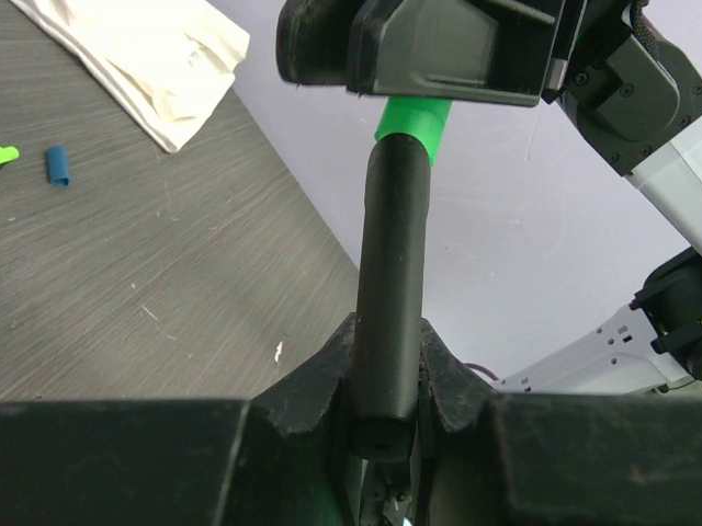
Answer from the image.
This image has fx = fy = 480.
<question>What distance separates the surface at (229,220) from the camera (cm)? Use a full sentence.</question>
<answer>The surface at (229,220) sits 54.2cm from the camera.</answer>
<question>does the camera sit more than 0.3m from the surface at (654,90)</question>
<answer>no</answer>
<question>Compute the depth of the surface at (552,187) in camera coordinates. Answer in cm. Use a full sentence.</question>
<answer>In this image, the depth of the surface at (552,187) is roughly 68.0cm.</answer>
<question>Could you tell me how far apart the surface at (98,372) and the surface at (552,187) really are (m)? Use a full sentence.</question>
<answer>The distance separating the surface at (98,372) and the surface at (552,187) is roughly 0.612m.</answer>
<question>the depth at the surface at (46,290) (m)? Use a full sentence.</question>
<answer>The camera is separated from the surface at (46,290) by 0.335m.</answer>
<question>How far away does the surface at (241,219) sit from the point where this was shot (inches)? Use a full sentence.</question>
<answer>In camera coordinates, the surface at (241,219) has a depth of 22.2in.</answer>
